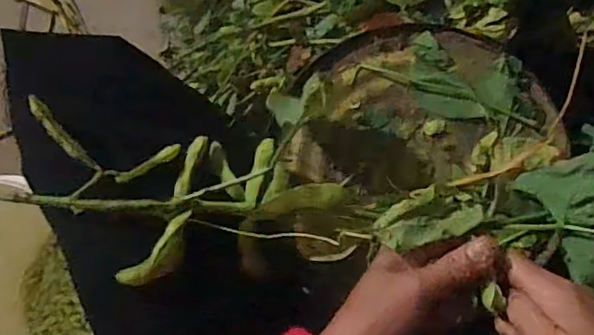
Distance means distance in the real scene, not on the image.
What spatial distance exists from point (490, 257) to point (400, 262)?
0.055 metres

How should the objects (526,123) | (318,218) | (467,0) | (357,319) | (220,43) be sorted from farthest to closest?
(220,43), (467,0), (526,123), (318,218), (357,319)

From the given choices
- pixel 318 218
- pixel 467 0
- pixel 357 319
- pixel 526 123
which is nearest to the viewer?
pixel 357 319

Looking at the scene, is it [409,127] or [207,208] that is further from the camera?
[409,127]

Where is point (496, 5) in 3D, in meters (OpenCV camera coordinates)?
(0.189, -0.153, 0.513)

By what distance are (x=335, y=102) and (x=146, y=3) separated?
521mm

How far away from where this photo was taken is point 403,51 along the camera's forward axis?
0.496 meters

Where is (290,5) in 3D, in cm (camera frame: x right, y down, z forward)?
(-0.7, -20.7, 70.5)

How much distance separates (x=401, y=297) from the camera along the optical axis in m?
0.325

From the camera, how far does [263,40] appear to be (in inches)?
28.88

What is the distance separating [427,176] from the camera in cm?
49.0

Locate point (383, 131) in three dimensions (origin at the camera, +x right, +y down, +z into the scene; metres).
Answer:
(0.079, -0.033, 0.502)

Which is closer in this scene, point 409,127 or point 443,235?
point 443,235

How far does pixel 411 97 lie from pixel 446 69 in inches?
1.54

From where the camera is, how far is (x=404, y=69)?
49.6 centimetres

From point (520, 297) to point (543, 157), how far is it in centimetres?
17.1

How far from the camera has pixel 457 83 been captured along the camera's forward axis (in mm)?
483

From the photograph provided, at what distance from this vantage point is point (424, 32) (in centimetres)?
49.5

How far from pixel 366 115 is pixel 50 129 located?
271mm

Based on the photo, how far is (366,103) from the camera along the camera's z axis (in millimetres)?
506

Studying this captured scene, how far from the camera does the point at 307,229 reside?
0.388 metres

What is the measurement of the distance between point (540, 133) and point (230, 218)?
0.910 feet

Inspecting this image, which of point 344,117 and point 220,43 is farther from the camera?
point 220,43
